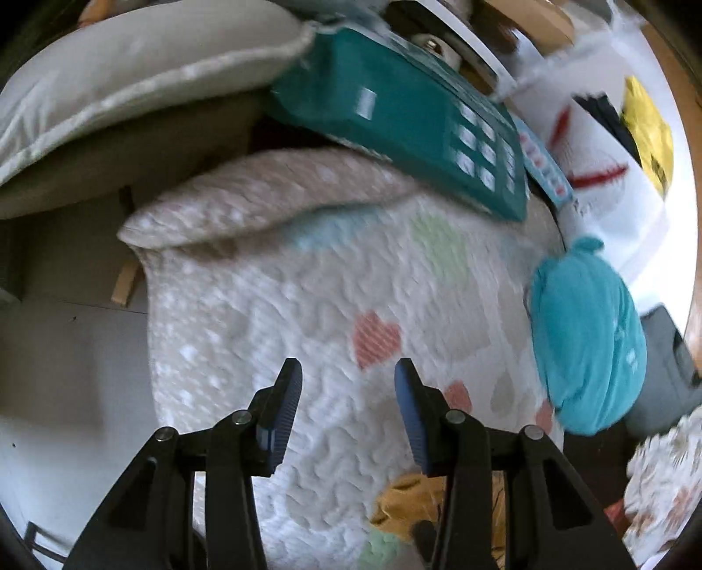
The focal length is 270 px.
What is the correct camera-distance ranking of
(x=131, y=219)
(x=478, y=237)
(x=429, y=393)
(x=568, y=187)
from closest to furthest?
(x=429, y=393) < (x=131, y=219) < (x=478, y=237) < (x=568, y=187)

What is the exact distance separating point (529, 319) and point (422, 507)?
35.3 centimetres

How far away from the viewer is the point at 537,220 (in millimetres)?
407

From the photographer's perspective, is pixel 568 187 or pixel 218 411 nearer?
pixel 218 411

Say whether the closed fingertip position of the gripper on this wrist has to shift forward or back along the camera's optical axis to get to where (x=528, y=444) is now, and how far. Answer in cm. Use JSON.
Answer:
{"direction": "back", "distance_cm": 7.3}

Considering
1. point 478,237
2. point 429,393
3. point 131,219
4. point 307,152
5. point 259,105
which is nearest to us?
point 429,393

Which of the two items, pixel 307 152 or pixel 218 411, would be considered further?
pixel 307 152

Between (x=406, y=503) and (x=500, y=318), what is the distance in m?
0.263

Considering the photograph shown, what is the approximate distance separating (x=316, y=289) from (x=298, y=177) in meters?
0.089

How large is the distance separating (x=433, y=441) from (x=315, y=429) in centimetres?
12.9

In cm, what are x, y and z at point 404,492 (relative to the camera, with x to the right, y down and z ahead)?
(4.6, 16.5, 18.0)

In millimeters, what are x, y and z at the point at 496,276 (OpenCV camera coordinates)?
(205, -26, 337)

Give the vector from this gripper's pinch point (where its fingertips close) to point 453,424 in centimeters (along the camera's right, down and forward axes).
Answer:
(3.2, 0.4, -6.0)

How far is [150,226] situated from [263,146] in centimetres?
11.8

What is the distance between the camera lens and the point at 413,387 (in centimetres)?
9.3

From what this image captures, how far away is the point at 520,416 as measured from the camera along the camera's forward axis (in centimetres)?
31.7

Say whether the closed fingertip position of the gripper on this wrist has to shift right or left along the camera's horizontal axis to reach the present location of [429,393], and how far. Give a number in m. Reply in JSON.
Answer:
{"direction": "right", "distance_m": 0.029}

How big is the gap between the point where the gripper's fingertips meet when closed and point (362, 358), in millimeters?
81

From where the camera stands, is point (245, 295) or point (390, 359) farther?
point (390, 359)

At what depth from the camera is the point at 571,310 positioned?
331 millimetres

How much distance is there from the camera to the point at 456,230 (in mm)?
309

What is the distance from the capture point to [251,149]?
19.5 cm

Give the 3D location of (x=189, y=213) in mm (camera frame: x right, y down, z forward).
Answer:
(-107, -55, 152)

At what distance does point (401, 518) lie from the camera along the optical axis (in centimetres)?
16.6

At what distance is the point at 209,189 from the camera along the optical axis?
16.1 centimetres

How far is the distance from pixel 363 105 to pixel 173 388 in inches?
10.17

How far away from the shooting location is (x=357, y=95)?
7.17 inches
